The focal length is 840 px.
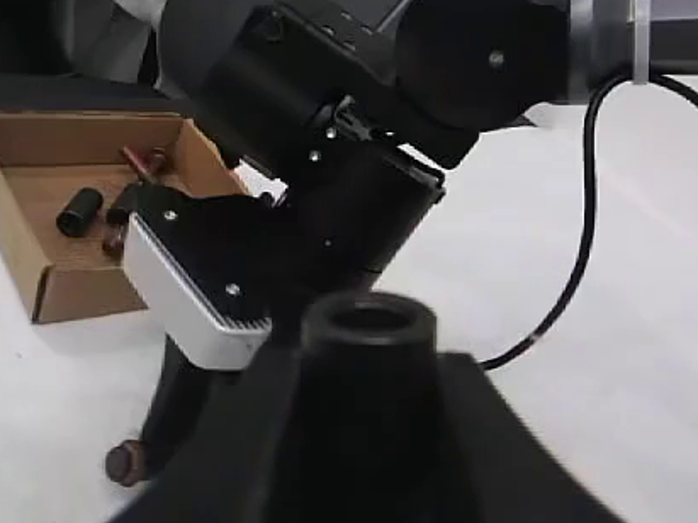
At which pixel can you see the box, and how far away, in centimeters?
(92,291), 46.6 centimeters

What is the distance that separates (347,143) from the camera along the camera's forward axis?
0.332m

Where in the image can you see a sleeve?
[359, 494]

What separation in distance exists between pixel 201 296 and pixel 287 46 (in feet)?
0.337

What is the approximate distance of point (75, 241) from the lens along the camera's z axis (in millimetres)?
526

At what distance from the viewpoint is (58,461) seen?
15.75 inches

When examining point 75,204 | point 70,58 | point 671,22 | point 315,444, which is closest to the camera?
point 315,444

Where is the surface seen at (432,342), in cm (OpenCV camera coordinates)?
(1.0, 1.0, 10.7)

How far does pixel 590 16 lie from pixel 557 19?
0.50 inches

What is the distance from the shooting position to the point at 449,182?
77.7 cm

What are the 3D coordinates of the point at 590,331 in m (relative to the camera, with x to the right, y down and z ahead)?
(0.186, 0.054, 0.654)

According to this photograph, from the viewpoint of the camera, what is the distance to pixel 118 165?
0.609 m

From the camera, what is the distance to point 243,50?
32.6 centimetres

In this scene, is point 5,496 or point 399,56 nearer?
point 399,56

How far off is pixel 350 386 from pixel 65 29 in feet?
7.422

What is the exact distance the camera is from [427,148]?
336mm

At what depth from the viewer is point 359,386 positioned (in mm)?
103

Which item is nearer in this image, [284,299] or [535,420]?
[284,299]

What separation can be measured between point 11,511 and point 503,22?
289 millimetres
